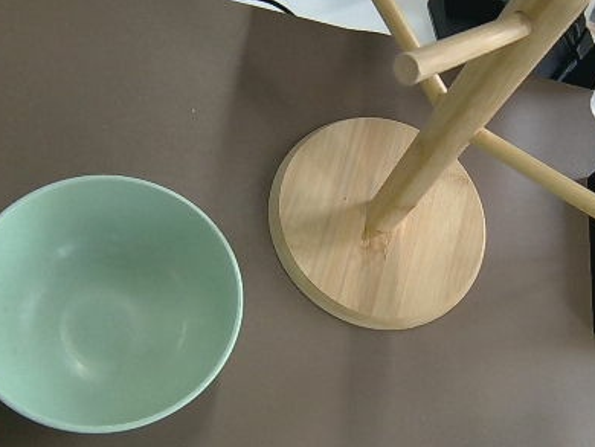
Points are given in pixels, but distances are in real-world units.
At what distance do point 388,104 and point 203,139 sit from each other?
0.445 ft

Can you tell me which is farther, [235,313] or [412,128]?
[412,128]

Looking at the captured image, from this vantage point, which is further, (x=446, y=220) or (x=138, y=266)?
(x=446, y=220)

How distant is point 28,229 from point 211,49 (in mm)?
188

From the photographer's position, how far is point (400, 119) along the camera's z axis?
19.98 inches

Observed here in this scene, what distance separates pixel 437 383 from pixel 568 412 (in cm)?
9.4

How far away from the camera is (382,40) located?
53.1 cm

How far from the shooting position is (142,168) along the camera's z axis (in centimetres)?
45.5

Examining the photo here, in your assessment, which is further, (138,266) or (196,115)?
(196,115)

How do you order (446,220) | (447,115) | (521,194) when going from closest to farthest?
(447,115)
(446,220)
(521,194)

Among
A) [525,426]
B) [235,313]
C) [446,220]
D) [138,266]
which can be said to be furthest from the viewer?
[446,220]

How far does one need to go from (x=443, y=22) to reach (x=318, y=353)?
1.282ft

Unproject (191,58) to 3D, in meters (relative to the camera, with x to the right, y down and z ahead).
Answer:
(-0.070, -0.110, 0.492)

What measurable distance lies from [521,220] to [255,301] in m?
0.203

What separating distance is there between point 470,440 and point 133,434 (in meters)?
0.202

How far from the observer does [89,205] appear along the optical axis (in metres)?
0.391

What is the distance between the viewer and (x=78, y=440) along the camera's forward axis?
1.270 feet

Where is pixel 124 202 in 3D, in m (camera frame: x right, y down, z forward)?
(-0.093, -0.011, 0.394)

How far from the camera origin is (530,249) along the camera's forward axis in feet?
1.604

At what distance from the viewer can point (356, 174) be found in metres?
0.471

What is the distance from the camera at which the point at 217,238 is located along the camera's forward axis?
0.386 metres

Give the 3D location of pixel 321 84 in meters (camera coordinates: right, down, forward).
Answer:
(0.017, -0.098, 0.505)

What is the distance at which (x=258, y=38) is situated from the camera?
1.672 ft
